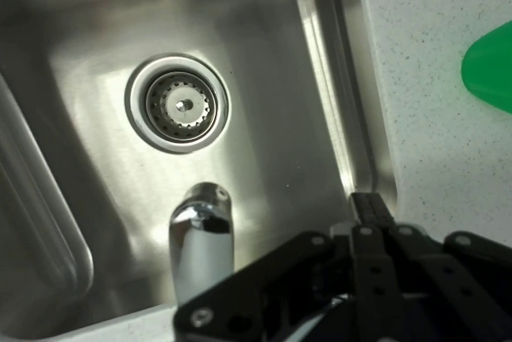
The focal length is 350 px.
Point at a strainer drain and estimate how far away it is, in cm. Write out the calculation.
Location: (177, 95)
Endpoints: (127, 104), (226, 104)
Span in pixels = 226 - 127 = 99 px
True span ≈ 11.4 cm
Depth = focal length × true span / span in pixels = 350 × 11.4 / 99 = 40.3 cm
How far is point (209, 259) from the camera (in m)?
0.139
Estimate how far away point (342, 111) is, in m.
0.405
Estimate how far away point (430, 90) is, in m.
0.285
